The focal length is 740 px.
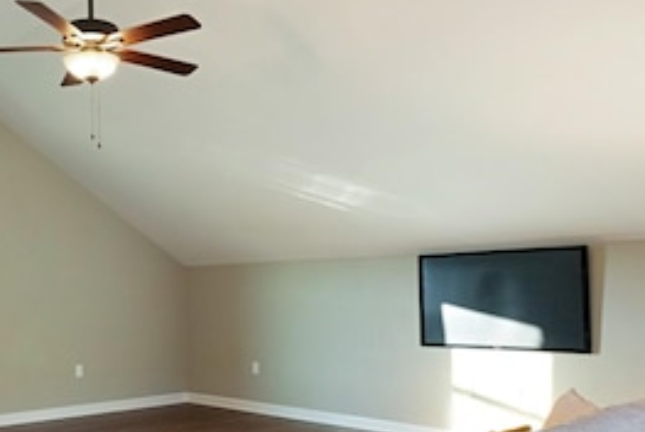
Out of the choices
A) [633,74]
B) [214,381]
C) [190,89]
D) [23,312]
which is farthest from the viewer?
[214,381]

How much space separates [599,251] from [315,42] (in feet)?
8.74

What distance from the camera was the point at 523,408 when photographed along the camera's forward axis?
5.83 m

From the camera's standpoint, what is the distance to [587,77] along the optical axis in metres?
3.98

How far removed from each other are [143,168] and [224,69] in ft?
6.12

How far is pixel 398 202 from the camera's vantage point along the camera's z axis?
5.62m

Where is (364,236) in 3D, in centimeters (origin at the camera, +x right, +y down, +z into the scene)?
(31, 20, 636)

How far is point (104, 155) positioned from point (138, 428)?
242cm

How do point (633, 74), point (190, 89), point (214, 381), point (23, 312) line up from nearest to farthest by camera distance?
point (633, 74) < point (190, 89) < point (23, 312) < point (214, 381)

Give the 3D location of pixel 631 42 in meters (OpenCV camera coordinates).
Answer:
(1.32, -0.74, 3.72)

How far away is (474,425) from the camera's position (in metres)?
6.05

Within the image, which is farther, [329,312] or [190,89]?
[329,312]

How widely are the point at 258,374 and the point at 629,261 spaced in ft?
11.5

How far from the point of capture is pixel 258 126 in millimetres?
5191

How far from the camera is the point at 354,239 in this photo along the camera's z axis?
21.2 ft

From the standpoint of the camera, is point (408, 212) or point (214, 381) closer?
point (408, 212)

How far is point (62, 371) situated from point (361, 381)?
2.80m

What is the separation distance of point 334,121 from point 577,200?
161 cm

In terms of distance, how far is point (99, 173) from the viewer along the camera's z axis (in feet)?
21.8

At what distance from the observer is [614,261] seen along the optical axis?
18.3 feet

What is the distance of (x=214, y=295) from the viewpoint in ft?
25.6

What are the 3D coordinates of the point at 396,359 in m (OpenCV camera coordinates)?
(0.60, 1.25, 6.48)
